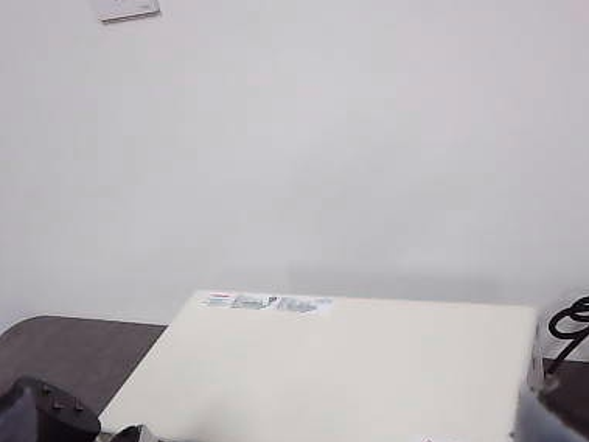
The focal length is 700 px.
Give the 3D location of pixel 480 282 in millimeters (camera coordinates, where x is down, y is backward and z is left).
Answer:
(75, -848, -226)

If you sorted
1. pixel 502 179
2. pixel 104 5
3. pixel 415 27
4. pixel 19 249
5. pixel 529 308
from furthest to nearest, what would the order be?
pixel 19 249 → pixel 104 5 → pixel 502 179 → pixel 415 27 → pixel 529 308

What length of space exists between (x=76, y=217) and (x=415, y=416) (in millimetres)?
689

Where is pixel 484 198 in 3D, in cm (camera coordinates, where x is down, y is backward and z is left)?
(-2.5, -79.0, -21.2)

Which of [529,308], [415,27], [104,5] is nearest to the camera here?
[529,308]

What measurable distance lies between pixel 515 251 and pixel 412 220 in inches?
4.80

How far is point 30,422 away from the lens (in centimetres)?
12.1

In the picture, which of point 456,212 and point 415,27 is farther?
point 456,212

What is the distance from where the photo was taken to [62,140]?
39.04 inches

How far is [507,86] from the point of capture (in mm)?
719

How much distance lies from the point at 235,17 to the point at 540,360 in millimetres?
482

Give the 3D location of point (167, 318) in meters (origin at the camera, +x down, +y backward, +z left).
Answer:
(0.154, -1.099, 0.202)

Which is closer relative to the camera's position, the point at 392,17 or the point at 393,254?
the point at 392,17

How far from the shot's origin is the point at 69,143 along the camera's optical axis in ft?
3.24

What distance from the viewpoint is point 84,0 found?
2.814 ft

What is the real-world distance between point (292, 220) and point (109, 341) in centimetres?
40.5

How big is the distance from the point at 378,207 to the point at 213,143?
22.5cm

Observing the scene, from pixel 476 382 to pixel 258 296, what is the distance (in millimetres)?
269

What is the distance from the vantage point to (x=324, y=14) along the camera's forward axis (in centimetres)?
75.5

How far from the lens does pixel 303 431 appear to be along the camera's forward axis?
0.55 metres

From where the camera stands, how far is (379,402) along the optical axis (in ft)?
1.85

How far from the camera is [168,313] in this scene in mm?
1095

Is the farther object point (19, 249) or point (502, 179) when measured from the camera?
point (19, 249)
